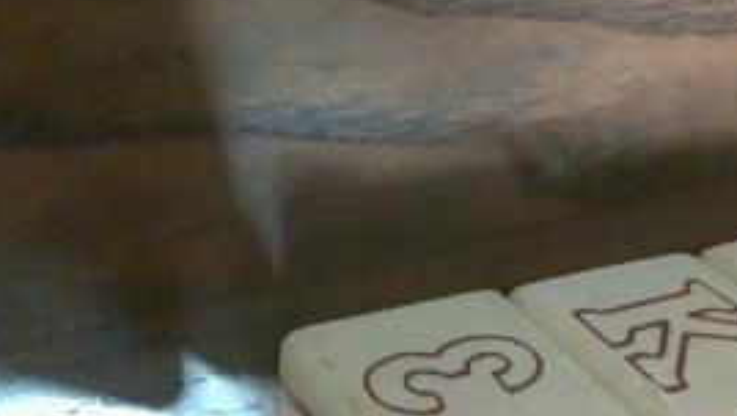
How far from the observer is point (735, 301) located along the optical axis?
0.114 meters

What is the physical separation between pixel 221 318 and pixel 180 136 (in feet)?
0.074

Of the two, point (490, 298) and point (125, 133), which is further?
point (490, 298)

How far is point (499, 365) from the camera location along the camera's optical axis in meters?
0.100

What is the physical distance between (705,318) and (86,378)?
0.072 m

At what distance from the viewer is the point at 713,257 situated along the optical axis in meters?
0.124

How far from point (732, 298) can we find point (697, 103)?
0.96 inches

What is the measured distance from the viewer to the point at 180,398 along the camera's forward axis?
0.333 feet

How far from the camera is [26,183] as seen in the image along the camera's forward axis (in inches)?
3.27

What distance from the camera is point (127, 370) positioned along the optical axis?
97 millimetres

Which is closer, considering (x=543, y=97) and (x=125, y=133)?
(x=125, y=133)

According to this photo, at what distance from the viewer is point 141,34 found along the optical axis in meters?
0.082

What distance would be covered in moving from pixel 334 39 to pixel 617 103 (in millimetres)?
39

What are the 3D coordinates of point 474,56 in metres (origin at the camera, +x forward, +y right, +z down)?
(0.099, 0.011, -0.017)

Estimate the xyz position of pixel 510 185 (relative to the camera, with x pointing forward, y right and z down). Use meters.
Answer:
(0.109, 0.016, -0.003)

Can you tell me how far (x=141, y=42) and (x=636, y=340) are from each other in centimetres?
6.4

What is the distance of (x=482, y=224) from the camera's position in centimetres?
11.0

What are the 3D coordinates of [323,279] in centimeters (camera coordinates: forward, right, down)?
(10.3, -0.6, 0.8)

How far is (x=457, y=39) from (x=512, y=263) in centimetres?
3.1

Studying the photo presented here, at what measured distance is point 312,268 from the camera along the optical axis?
0.102 metres
